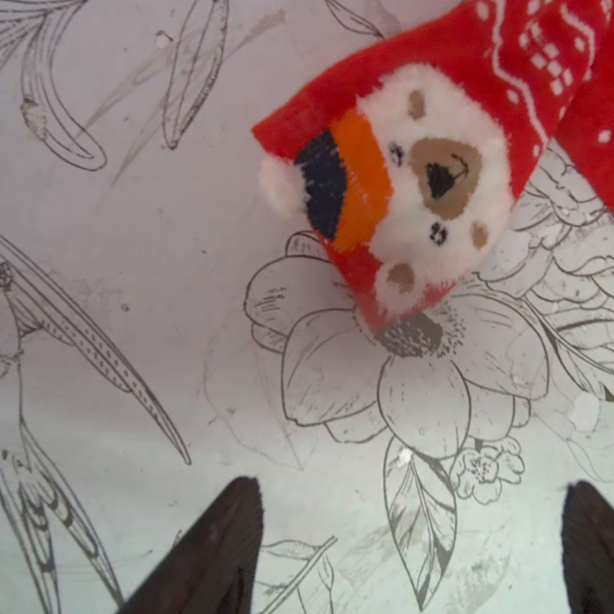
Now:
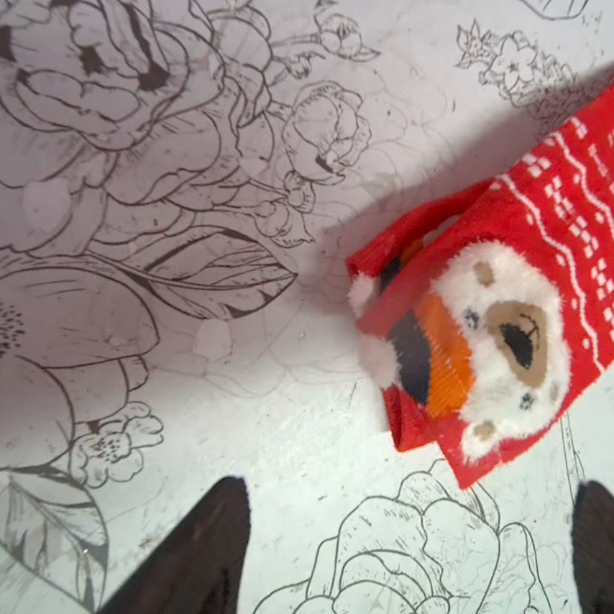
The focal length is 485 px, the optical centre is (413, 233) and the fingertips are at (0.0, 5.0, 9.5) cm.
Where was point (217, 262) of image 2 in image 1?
[610, 345]
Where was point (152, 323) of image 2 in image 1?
[546, 376]
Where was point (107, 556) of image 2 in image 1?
[448, 562]
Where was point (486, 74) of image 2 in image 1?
out of view
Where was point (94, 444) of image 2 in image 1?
[473, 460]
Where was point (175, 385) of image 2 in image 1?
[544, 438]
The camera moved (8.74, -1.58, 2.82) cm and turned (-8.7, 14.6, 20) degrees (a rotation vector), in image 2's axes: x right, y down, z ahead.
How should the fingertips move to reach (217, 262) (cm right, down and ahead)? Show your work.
In image 1: (610, 345)
Lens distortion: small
Corrected for the turn = (610, 345) rotated by (8.7, -14.6, -20) degrees = (489, 218)
Disparity in x = 489 - 217 = 272 px
Pixels from centre = 489 - 413 = 76 px
Depth = (focal length × move right - pixels from centre × move ahead) / disparity = (485 × 8.74 - 76 × 2.82) / 272 = (4238.9 - 214.32) / 272 = 4024.58 / 272 = 14.8 cm
Right of the camera = (x - centre x) × depth / focal length = (217 - 413) × 14.8 / 485 = -6.0 cm
Down from the camera = (y - centre y) × depth / focal length = (262 - 233) × 14.8 / 485 = 0.9 cm
Offset = (right, down, depth) - fingertips = (-6.0, 0.9, 14.8) - (0.0, 5.0, 9.5) = (-6.0, -4.1, 5.3) cm
Between the fingers? no
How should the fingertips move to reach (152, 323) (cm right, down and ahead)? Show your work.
In image 1: (546, 376)
Lens distortion: small
Corrected for the turn = (546, 376) rotated by (8.7, -14.6, -20) degrees = (445, 266)
Disparity in x = 445 - 152 = 293 px
Pixels from centre = 445 - 413 = 32 px
Depth = (focal length × move right - pixels from centre × move ahead) / disparity = (485 × 8.74 - 32 × 2.82) / 293 = (4238.9 - 90.24) / 293 = 4148.66 / 293 = 14.2 cm
Right of the camera = (x - centre x) × depth / focal length = (152 - 413) × 14.2 / 485 = -7.6 cm
Down from the camera = (y - centre y) × depth / focal length = (323 - 233) × 14.2 / 485 = 2.6 cm
Offset = (right, down, depth) - fingertips = (-7.6, 2.6, 14.2) - (0.0, 5.0, 9.5) = (-7.6, -2.4, 4.7) cm
Between the fingers? no
